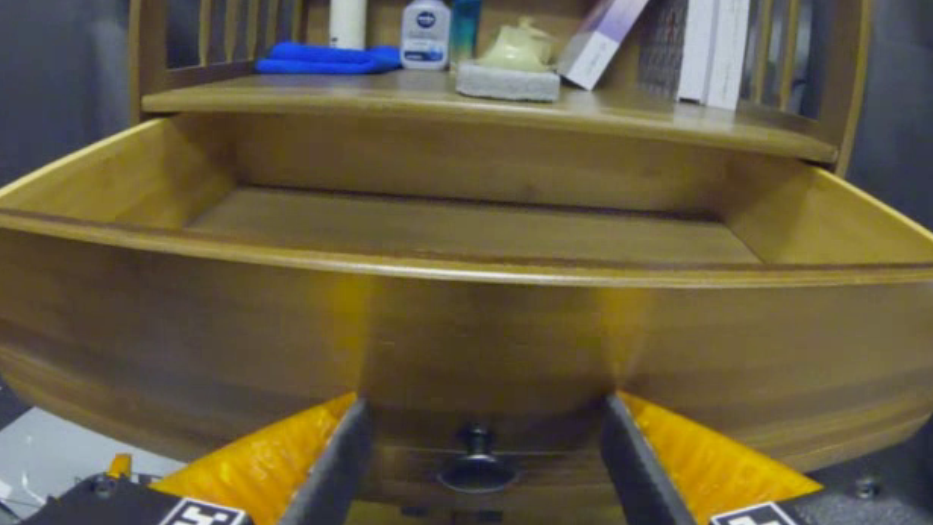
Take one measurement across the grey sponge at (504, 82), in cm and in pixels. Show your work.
Actual size ~ 7.4 cm
Endpoints: (455, 77), (559, 88)
Size in pixels = sqrt((559 - 455)**2 + (88 - 77)**2) = 105 px
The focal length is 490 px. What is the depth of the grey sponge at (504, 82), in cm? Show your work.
Depth = focal length * actual size / size in pixels = 490 * 7.4 / 105 = 34.5 cm
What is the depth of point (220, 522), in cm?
6.0
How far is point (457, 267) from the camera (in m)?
0.129
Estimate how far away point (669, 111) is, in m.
0.387
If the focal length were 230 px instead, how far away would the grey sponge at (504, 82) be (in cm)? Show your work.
Depth = focal length * actual size / size in pixels = 230 * 7.4 / 105 = 16.2 cm
